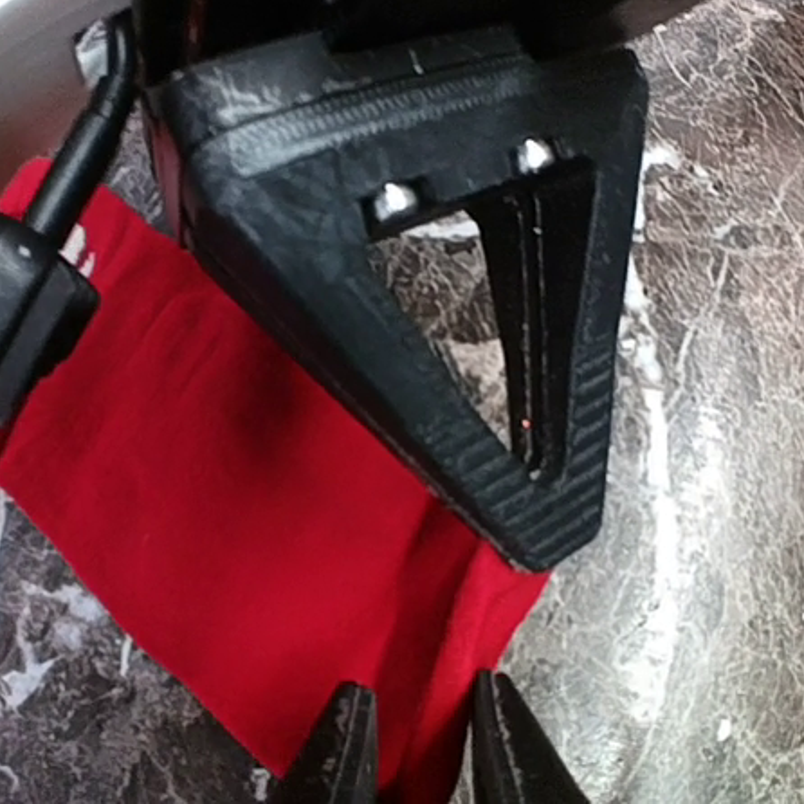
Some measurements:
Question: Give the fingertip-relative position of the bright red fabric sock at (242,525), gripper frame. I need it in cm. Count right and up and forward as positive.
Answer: [-3.9, 0.0, 4.5]

